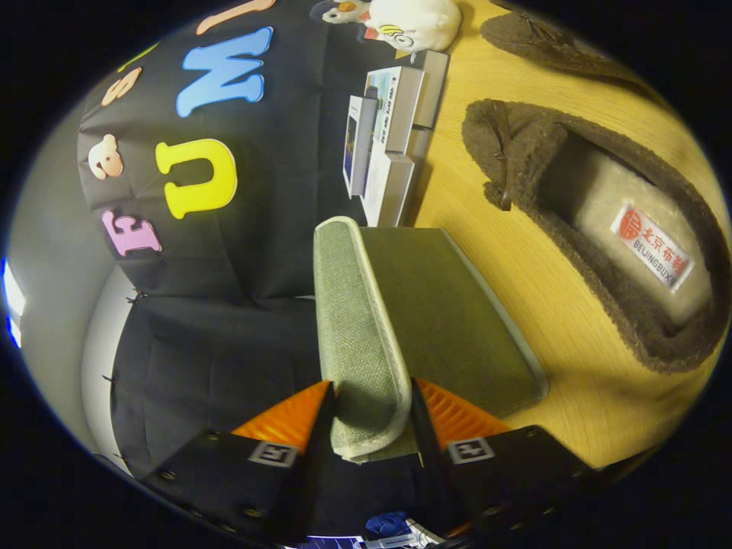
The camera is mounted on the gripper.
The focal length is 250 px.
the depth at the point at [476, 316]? 200 millimetres.
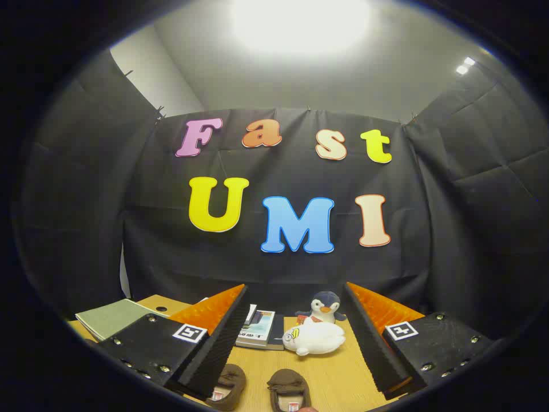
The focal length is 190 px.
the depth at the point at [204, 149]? 1071 millimetres.
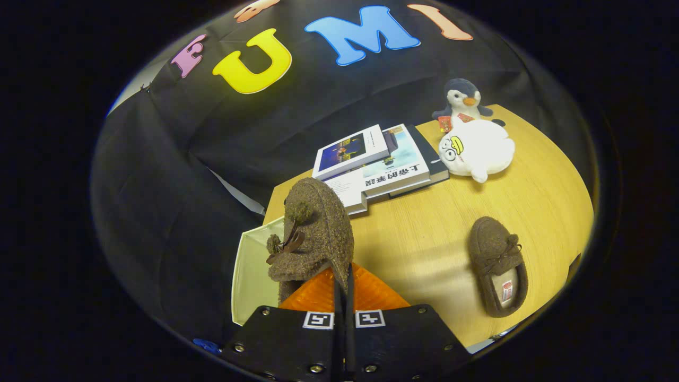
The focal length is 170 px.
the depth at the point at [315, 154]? 783 millimetres.
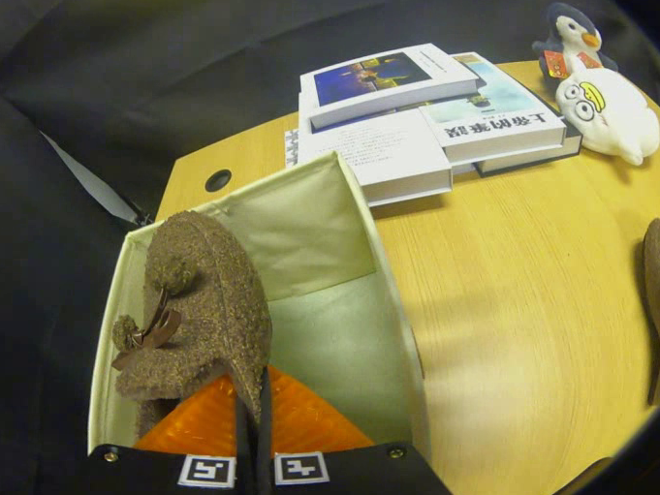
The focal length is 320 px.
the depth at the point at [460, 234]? 325 millimetres.
